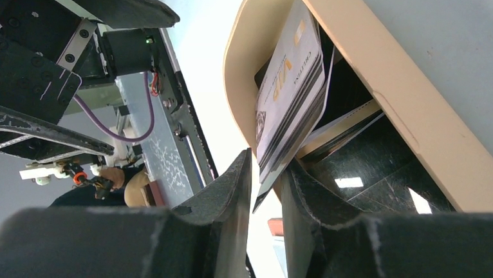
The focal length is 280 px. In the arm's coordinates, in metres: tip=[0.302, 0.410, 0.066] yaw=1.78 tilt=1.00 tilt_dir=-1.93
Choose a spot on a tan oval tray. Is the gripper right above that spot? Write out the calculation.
Tan oval tray: at (479, 189)
Spot straight below the gripper: (266, 154)
Offset right in the image ≈ 0.088 m
Offset up in the image ≈ 0.019 m, after correcting for the viewing angle (in raw pixels, the point is below the landing spot)
Image right, in the arm's axes = (cos(yaw), sin(yaw)) = (cos(1.78), sin(1.78)) = (-0.208, 0.978)
Image up, in the arm's axes = (-sin(yaw), cos(yaw)) = (-0.978, -0.208)
Move = offset right * image right + offset up * image up = 0.088 * (-0.208, 0.978) + 0.019 * (-0.978, -0.208) = (-0.037, 0.082) m
New position = tip + move = (0.302, 0.410) + (-0.037, 0.082) = (0.265, 0.492) m
Length of the move = sqrt((-0.037)^2 + 0.082^2) = 0.090 m
Lined up (within 0.02 m)? 0.090 >= 0.02, so no
